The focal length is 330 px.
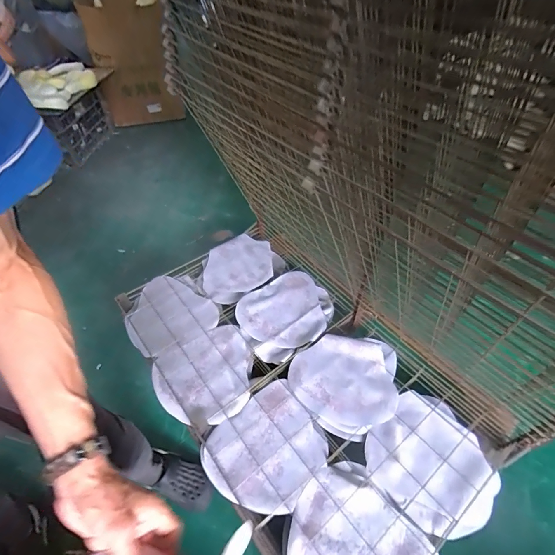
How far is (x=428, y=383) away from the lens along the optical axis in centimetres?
109.5

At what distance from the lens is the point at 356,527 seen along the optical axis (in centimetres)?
80.2

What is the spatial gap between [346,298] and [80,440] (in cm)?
106.8

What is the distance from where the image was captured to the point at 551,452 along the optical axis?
110.5 cm

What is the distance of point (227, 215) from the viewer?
6.658ft

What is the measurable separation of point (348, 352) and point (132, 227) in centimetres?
159.3

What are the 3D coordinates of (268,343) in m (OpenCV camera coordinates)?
(-0.031, 0.229, 1.136)

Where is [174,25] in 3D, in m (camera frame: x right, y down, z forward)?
(-0.261, -0.640, 0.829)

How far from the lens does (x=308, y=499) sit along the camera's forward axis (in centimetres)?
85.6

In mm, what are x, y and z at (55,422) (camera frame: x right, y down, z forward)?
(-230, 150, 339)

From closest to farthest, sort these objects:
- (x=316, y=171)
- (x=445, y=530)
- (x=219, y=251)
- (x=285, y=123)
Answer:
(x=316, y=171) < (x=285, y=123) < (x=445, y=530) < (x=219, y=251)

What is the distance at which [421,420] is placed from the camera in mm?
971

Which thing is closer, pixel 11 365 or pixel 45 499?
pixel 11 365

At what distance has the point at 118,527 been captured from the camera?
0.317 metres

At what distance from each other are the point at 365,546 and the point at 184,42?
1319 millimetres

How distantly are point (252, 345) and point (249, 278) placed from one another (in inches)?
11.55

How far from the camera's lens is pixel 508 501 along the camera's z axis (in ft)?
3.347

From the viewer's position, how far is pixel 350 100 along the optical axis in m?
0.505

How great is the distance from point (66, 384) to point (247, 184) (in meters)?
0.943

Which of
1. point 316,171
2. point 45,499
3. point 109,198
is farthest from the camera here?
point 109,198

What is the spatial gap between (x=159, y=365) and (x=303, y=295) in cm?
57.6

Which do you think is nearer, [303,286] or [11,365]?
[11,365]

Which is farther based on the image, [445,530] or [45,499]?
[45,499]
